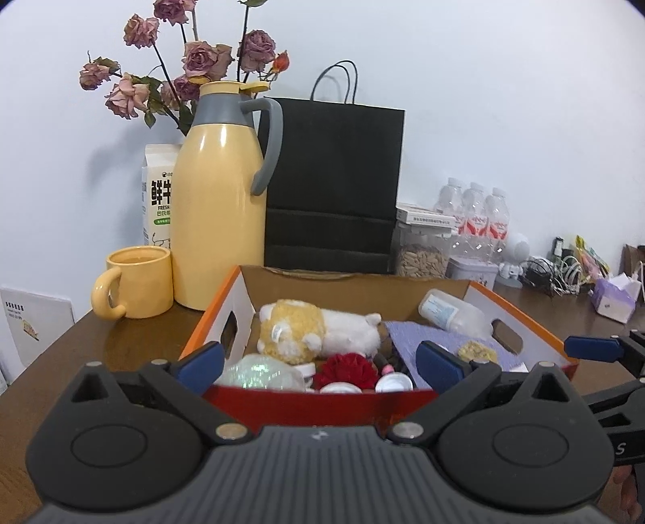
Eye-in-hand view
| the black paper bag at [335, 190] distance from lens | 0.505 metres |
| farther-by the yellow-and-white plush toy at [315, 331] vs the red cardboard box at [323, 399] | 0.082 metres |
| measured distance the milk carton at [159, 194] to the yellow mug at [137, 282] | 0.163 metres |
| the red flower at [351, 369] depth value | 0.245 metres |
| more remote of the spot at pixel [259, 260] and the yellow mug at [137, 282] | the spot at pixel [259, 260] |
